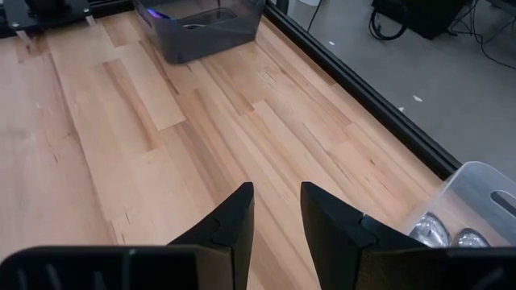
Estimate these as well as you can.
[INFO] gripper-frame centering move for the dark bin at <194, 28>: Left 11 centimetres, then up 9 centimetres.
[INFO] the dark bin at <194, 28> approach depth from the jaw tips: 36 centimetres.
